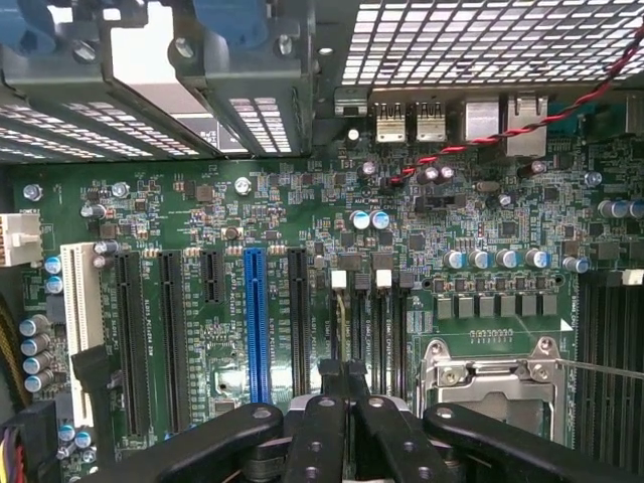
The depth of point <72, 74> is 0.081m.
In the real scene, the motherboard @ <202, 211> and point <485, 383> are separated by 0.163m, point to point.
In camera coordinates, the motherboard @ <202, 211> has a depth of 0.192m.
In terms of distance to the camera, between point <485, 383> and point <477, 104> the larger belongs to point <485, 383>.
